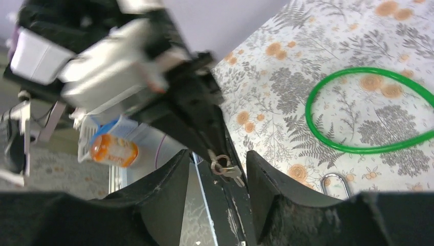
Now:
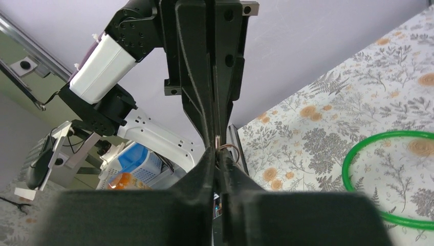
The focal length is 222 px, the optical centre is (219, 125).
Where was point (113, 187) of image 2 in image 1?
[96, 149]
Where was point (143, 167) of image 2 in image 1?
[119, 124]
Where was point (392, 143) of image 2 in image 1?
[347, 80]
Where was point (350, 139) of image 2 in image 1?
[312, 78]
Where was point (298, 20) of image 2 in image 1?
out of view
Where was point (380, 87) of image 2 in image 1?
[341, 18]
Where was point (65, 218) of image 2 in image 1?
on the gripper
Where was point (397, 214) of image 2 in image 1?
[346, 144]
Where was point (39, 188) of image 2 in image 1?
[24, 172]
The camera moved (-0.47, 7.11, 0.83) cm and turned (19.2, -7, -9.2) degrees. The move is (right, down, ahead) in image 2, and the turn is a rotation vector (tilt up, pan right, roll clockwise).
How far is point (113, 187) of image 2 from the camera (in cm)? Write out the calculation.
Match in image 1: (96, 149)
Lens distortion: small
Without the rotation = (96, 149) rotated by (-19.2, 7, 9.2) degrees = (113, 207)
Parallax in y = 207 - 187 = 20 px
Pixels from centre = 207 - 125 = 82 px
Depth = (focal length × move down - pixels from centre × move ahead) / parallax = (222 × 7.11 - 82 × 0.83) / 20 = (1578.42 - 68.06) / 20 = 1510.36 / 20 = 75.5 cm
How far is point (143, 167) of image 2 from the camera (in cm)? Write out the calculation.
Match in image 1: (119, 124)
Lens distortion: small
Without the rotation = (119, 124) rotated by (-19.2, 7, 9.2) degrees = (142, 185)
Parallax in y = 185 - 167 = 18 px
Pixels from centre = 185 - 125 = 60 px
Depth = (focal length × move down - pixels from centre × move ahead) / parallax = (222 × 7.11 - 60 × 0.83) / 18 = (1578.42 - 49.8) / 18 = 1528.62 / 18 = 84.9 cm
